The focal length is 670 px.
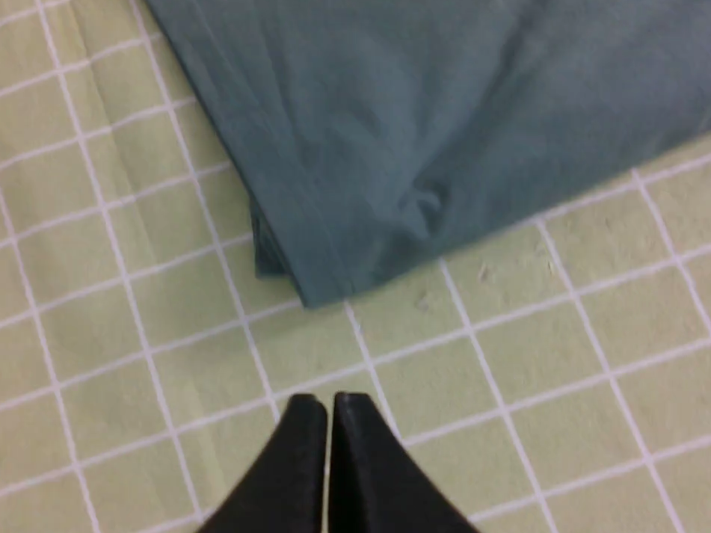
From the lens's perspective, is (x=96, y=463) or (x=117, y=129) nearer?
(x=96, y=463)

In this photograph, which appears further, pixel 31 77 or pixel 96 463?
pixel 31 77

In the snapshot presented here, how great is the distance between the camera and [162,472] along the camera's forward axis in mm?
300

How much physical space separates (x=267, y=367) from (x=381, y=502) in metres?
0.23

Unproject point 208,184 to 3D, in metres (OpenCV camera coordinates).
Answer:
(-0.072, -0.040, 0.326)

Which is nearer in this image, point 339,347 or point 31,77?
point 339,347

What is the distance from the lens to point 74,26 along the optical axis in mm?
346

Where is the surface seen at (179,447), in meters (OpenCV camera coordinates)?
(-0.080, 0.082, 0.301)

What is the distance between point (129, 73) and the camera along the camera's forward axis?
1.113 feet

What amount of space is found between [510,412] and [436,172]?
113mm

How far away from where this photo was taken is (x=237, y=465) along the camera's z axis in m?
0.30

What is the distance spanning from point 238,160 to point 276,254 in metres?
0.05

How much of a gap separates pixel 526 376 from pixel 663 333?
0.200 feet

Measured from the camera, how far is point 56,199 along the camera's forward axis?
0.33 metres

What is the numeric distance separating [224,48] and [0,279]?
160 mm

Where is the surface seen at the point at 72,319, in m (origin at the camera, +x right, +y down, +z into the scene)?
(-0.136, 0.025, 0.316)

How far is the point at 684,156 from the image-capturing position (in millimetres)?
316

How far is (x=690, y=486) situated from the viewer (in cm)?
28.8

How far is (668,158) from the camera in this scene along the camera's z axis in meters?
0.32

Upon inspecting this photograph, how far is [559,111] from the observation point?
32.3 centimetres

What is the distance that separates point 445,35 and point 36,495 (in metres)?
0.29
